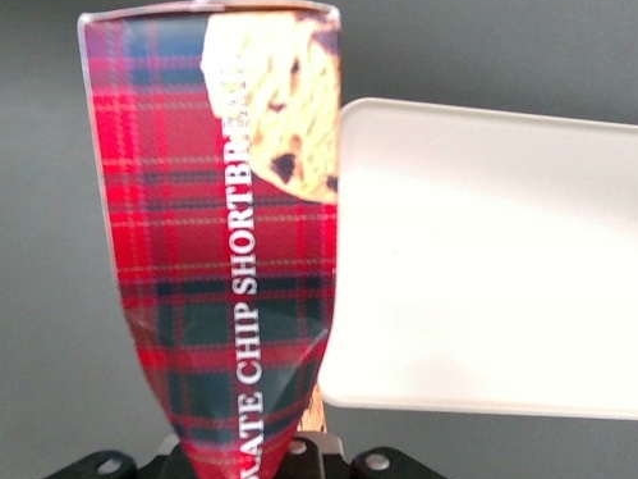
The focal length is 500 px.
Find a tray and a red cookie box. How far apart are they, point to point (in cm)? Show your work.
Tray: pixel (515, 263), depth ≈ 44.8 cm
Red cookie box: pixel (229, 263), depth ≈ 8.5 cm
Offset across the image ≈ 21.5 cm
Depth offset = 44.8 - 8.5 = 36.3 cm
Distance = sqrt(offset across the image^2 + depth offset^2) = sqrt(21.5^2 + 36.3^2) = 42.2 cm
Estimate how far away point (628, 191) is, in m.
0.450
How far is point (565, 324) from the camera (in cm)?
45.6
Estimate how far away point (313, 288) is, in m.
0.086
